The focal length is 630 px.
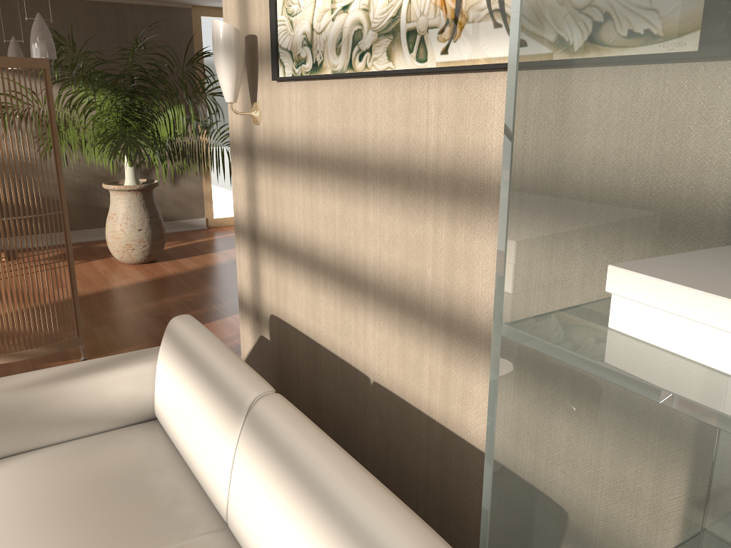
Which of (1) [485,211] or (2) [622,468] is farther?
(1) [485,211]

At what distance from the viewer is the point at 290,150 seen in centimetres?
214

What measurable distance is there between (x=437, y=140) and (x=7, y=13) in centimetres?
597

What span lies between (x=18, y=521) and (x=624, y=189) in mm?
1719

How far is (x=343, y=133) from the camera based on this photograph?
183 cm

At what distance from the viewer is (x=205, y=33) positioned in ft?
22.5

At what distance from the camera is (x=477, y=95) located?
1347mm

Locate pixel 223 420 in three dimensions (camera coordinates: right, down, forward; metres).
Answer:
(-0.37, 0.38, 1.65)

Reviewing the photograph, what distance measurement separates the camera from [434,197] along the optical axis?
4.99 feet

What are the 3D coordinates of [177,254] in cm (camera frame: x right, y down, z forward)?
(-181, -19, 610)

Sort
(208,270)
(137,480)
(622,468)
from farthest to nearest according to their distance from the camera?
(208,270) > (137,480) > (622,468)

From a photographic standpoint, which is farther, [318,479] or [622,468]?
[318,479]

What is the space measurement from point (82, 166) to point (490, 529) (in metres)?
6.81

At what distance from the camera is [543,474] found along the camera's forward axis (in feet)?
1.79

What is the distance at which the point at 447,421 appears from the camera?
1605 mm

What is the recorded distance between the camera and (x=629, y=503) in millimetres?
634

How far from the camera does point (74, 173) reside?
21.2ft

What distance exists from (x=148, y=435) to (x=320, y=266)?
2.57 ft

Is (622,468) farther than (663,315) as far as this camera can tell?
Yes

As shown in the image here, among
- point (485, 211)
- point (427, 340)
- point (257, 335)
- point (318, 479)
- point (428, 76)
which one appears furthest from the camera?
point (257, 335)

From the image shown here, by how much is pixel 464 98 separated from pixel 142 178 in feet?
19.9

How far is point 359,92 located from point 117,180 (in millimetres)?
4644

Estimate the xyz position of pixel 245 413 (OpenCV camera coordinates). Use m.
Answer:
(-0.30, 0.35, 1.58)
